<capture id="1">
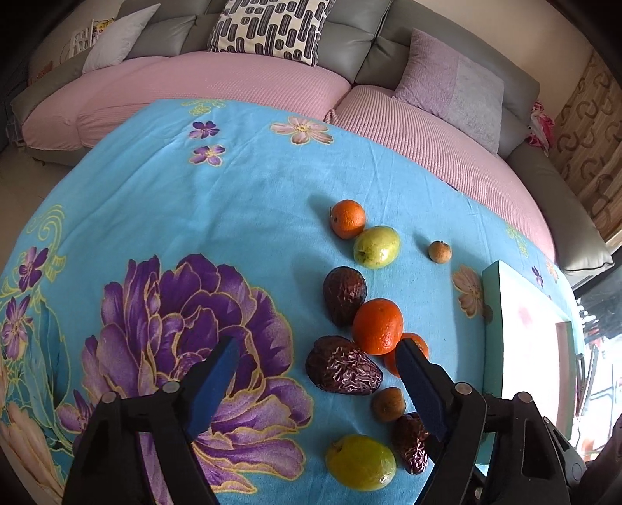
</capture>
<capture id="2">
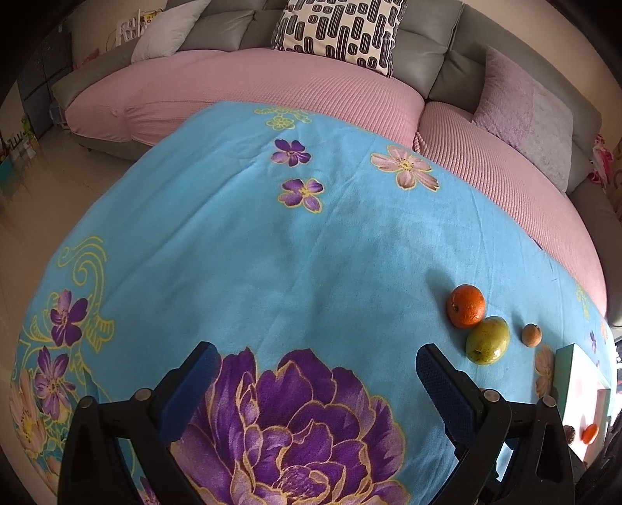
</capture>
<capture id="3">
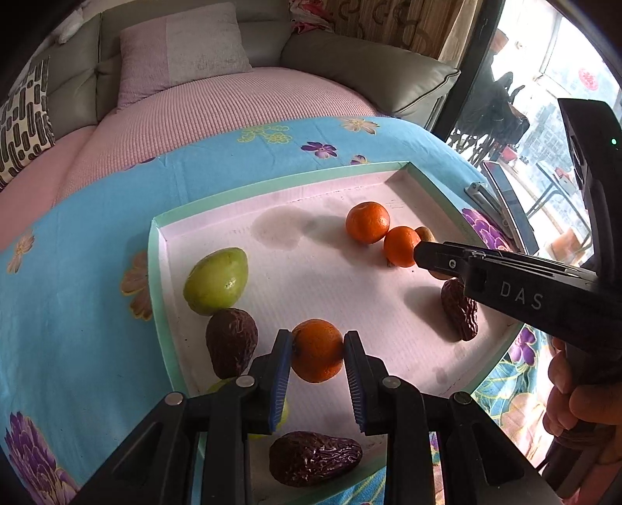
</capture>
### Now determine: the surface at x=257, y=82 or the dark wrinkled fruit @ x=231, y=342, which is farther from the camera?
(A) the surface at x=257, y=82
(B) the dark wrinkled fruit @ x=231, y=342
(A) the surface at x=257, y=82

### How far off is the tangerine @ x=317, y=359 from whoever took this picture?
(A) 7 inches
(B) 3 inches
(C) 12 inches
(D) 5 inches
(D) 5 inches

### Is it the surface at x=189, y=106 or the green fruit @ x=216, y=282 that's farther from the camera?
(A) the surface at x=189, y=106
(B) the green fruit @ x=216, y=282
(A) the surface at x=189, y=106

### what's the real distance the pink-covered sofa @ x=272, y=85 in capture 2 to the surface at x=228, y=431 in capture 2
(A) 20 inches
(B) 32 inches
(A) 20 inches

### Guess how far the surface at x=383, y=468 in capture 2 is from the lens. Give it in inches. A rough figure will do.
4 inches

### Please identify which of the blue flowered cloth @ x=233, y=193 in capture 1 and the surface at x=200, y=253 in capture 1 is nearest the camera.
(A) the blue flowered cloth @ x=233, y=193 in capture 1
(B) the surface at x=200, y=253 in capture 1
(B) the surface at x=200, y=253 in capture 1

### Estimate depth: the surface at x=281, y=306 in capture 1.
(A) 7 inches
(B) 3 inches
(A) 7 inches

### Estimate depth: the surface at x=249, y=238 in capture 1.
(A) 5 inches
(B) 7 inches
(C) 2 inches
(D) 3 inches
(B) 7 inches

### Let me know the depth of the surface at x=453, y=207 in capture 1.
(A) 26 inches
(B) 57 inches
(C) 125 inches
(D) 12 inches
(D) 12 inches

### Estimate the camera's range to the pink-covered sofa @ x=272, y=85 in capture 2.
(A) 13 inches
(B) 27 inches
(A) 13 inches

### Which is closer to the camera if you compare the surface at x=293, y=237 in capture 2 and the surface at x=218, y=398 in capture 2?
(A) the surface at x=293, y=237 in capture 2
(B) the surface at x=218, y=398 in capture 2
(B) the surface at x=218, y=398 in capture 2

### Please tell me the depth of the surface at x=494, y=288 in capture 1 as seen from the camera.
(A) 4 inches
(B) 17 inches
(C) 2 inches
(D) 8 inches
(D) 8 inches

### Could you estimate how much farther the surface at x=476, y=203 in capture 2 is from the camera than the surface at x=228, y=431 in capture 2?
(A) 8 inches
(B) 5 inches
(B) 5 inches

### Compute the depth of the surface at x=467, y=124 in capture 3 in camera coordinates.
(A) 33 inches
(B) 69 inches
(A) 33 inches

